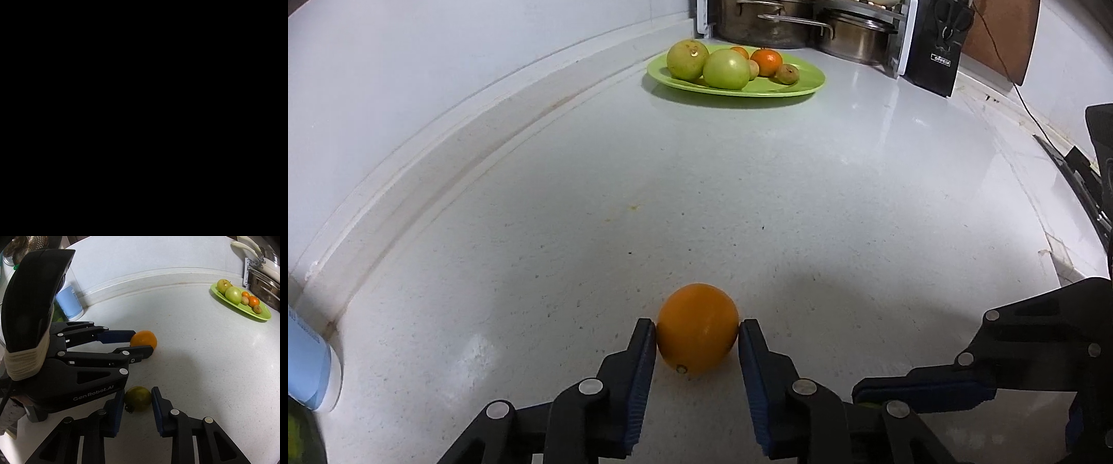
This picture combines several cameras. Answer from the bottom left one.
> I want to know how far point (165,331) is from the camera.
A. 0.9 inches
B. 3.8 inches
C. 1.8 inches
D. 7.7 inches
D. 7.7 inches
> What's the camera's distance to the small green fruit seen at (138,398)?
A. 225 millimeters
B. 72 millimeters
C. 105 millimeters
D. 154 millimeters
C. 105 millimeters
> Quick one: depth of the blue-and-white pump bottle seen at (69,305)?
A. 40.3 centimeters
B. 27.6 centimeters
B. 27.6 centimeters
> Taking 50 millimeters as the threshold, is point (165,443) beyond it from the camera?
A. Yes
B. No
A. Yes
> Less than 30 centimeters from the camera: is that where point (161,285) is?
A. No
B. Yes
A. No
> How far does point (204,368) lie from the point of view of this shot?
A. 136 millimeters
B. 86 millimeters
A. 136 millimeters
